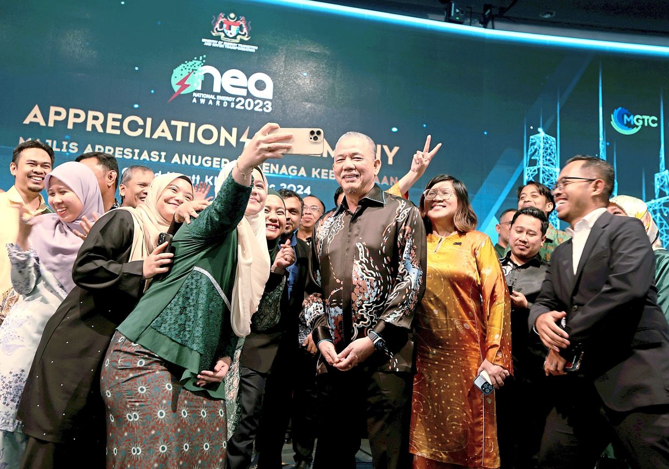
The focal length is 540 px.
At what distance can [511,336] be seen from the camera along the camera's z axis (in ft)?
10.1

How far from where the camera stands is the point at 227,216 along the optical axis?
1.77m

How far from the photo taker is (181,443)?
5.75ft

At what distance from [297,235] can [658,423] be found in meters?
2.66

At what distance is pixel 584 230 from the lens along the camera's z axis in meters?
2.41

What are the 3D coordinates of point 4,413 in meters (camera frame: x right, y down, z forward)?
(-1.42, 0.77, 2.32)

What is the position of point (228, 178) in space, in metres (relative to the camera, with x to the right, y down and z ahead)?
(-0.34, -0.18, 1.75)

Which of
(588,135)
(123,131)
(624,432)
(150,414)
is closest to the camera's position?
(150,414)

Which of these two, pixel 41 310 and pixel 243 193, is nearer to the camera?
pixel 243 193

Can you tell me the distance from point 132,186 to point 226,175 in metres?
1.67

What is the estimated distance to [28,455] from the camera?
82.7 inches

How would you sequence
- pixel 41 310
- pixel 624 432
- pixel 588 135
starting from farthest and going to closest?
pixel 588 135, pixel 41 310, pixel 624 432

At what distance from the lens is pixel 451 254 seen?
2637 millimetres

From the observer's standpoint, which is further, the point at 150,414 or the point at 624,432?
the point at 624,432

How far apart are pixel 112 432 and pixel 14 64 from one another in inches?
171

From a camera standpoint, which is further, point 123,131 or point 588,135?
point 588,135

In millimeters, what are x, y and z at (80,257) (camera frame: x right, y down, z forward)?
(-964, 89, 2037)

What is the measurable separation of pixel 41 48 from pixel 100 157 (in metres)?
2.26

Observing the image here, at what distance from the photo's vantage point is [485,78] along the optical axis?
19.1 feet

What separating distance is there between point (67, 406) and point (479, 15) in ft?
19.2

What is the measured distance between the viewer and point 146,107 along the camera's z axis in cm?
509

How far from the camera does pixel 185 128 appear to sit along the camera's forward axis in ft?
16.9

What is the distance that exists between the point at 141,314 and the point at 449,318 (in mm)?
1416
